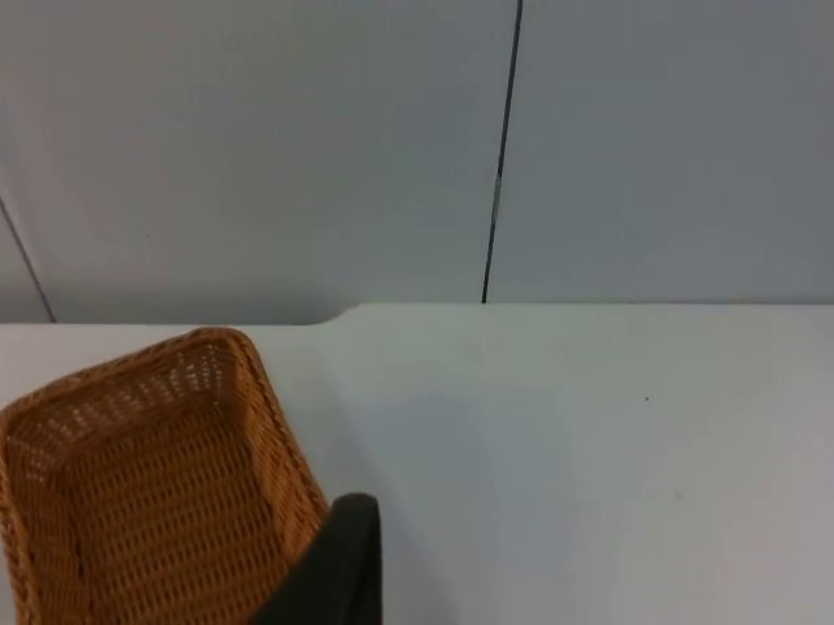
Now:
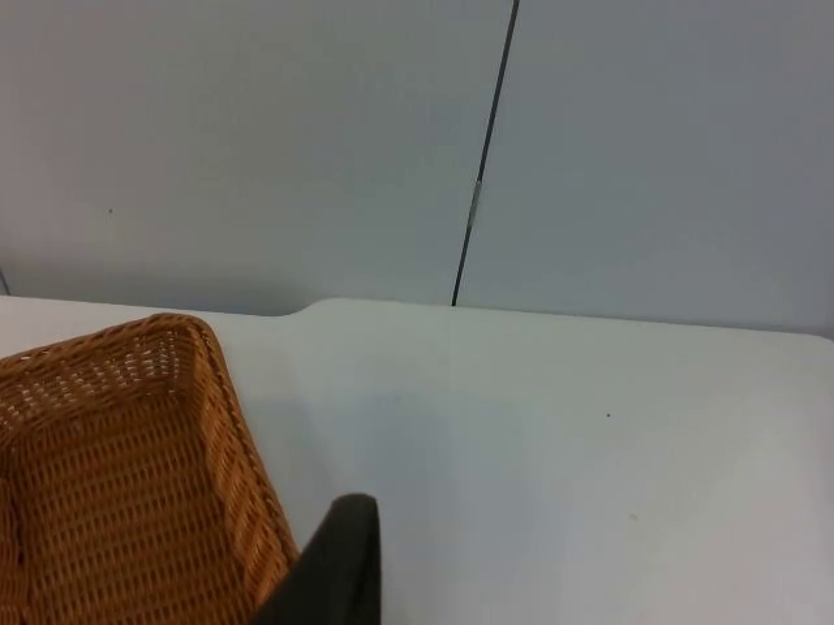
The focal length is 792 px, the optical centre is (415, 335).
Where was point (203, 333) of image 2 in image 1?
[243, 344]
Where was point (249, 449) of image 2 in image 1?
[294, 452]
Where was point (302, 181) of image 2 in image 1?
[327, 190]
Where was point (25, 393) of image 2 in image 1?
[76, 413]
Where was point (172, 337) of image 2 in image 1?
[213, 351]
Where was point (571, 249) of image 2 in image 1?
[596, 238]
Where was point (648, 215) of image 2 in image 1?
[670, 198]
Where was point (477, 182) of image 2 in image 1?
[498, 179]
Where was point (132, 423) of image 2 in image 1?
[179, 435]
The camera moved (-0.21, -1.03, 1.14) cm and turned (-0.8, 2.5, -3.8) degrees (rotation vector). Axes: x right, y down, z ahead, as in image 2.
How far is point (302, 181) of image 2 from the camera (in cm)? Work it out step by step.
Same point in image 1: (327, 190)
Lens distortion: small
With the camera's turn undone = (327, 190) rotated by (0.8, -2.5, 3.8) degrees = (302, 171)
Disparity in y = 171 - 181 = -10 px
Pixels from centre = 171 - 335 = -164 px
Depth = (focal length * move down - pixels from centre * move ahead) / disparity = (792 * (-1.03) - (-164) * 1.14) / (-10) = (-815.76 - (-186.96)) / (-10) = -628.8 / (-10) = 62.9 cm
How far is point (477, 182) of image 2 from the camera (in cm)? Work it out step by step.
Same point in image 1: (498, 179)
Lens distortion: small
With the camera's turn undone = (498, 179) rotated by (0.8, -2.5, 3.8) degrees = (474, 173)
Disparity in y = 173 - 182 = -9 px, too small to triangulate
Estimated depth ~ 61.5 cm
